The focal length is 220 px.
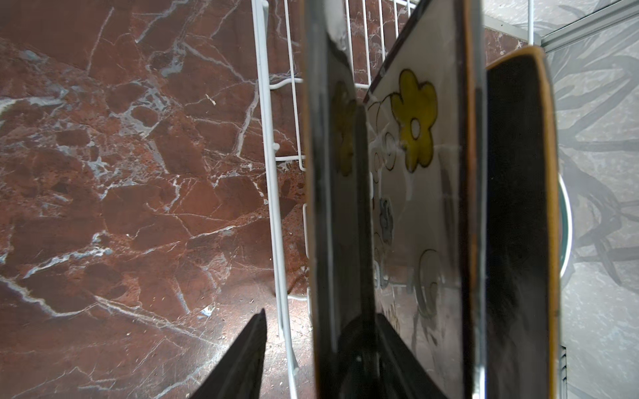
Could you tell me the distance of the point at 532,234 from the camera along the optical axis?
99 millimetres

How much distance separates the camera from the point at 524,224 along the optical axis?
0.102 m

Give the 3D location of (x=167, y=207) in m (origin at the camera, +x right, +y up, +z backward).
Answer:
(-0.144, -0.008, -0.214)

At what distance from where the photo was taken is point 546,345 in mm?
97

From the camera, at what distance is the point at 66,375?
0.187 m

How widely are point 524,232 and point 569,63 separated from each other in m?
0.734

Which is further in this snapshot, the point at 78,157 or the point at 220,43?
the point at 220,43

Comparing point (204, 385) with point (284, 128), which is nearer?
point (204, 385)

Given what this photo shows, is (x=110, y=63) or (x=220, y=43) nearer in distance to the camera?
(x=110, y=63)

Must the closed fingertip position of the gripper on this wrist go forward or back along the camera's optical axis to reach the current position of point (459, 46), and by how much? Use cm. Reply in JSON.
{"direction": "back", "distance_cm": 3.1}

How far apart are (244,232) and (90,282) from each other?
0.430 feet

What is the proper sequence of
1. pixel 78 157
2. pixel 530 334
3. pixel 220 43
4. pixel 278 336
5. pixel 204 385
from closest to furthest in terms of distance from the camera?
pixel 204 385, pixel 530 334, pixel 78 157, pixel 220 43, pixel 278 336

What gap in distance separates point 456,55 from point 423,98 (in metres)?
0.020

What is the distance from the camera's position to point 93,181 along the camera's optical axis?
0.191 meters

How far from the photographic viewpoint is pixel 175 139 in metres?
0.216

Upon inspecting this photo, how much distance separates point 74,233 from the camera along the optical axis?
18.7 cm

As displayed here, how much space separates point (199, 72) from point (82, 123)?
0.343ft

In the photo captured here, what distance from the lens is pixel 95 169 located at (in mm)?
191

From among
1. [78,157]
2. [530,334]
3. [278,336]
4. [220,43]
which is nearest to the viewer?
[530,334]

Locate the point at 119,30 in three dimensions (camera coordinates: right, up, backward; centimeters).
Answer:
(-17.5, 13.9, -19.7)

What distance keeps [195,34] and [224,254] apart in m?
0.209

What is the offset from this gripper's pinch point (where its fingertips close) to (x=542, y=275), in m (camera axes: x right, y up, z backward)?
(0.098, 0.020, -0.003)

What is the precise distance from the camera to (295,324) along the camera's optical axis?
10.72 inches

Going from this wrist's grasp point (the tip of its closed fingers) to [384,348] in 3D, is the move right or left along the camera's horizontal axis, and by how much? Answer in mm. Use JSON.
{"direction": "right", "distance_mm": 23}

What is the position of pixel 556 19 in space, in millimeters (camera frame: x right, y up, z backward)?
(520, 367, -490)

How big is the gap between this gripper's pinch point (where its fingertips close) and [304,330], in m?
0.210
